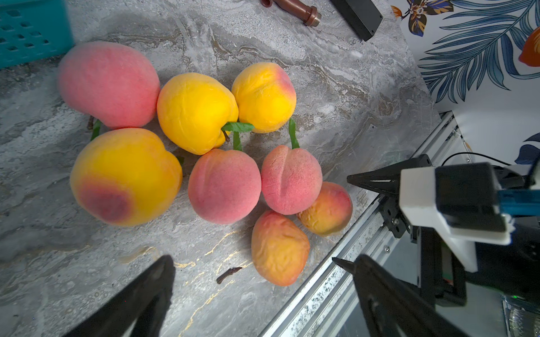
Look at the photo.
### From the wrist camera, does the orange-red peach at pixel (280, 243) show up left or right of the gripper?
The side of the gripper that the orange-red peach at pixel (280, 243) is on is the right.

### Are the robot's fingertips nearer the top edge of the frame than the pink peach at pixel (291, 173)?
No.

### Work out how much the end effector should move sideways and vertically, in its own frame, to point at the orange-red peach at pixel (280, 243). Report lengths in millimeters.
The sideways and vertical offset from the gripper's axis to the orange-red peach at pixel (280, 243) is 16 mm right and 79 mm down.

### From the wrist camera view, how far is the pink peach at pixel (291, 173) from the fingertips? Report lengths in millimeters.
The gap from the gripper tips to the pink peach at pixel (291, 173) is around 115 mm.

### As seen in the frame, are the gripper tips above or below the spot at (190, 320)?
In the frame, the gripper tips are above the spot at (190, 320).

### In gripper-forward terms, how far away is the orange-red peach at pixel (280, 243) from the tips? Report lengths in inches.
The gripper's remaining advance to be level with the orange-red peach at pixel (280, 243) is 3.2 in.

